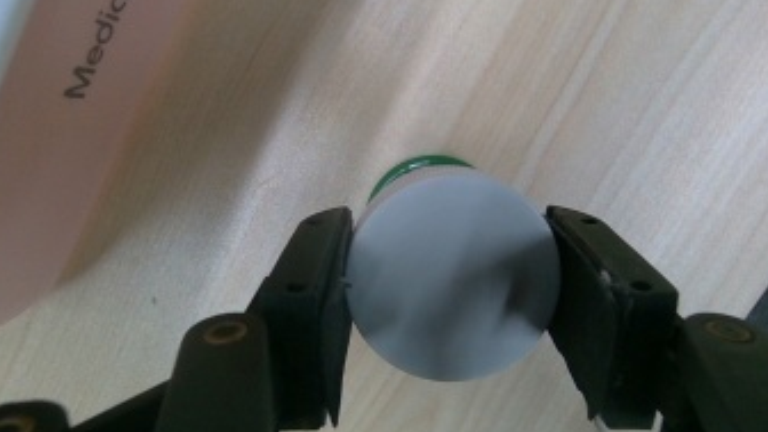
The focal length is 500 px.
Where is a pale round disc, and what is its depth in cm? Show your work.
Pixel: (451, 266)
Edge pixels: (348, 275), (558, 275)
Apparent size = 558 - 348 = 210 px
Physical size ≈ 3.7 cm
Depth = focal length · physical size / apparent size = 500 · 3.7 / 210 = 8.8 cm
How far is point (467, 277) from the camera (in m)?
0.09
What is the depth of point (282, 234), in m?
0.15
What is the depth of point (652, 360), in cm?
7.4
